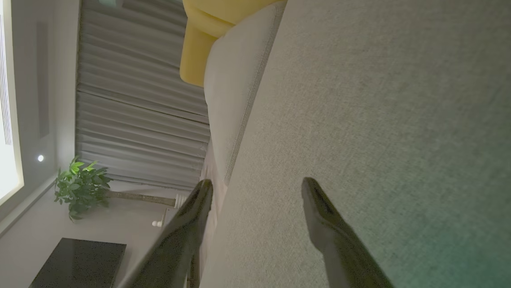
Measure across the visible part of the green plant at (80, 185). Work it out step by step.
Physical span ≈ 69.8 cm
Edge pixels: (70, 162), (91, 207)
Apparent span = √((91 − 70)² + (207 − 162)²) = 50 px
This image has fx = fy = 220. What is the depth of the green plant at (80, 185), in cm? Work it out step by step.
Distance from the camera = focal length × physical span ÷ apparent span = 220 × 69.8 ÷ 50 = 307.1 cm
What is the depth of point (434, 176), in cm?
9.9
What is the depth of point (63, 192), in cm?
289.6
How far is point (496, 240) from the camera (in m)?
0.077
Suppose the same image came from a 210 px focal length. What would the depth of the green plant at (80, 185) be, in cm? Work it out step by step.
Distance from the camera = focal length × physical span ÷ apparent span = 210 × 69.8 ÷ 50 = 293.2 cm
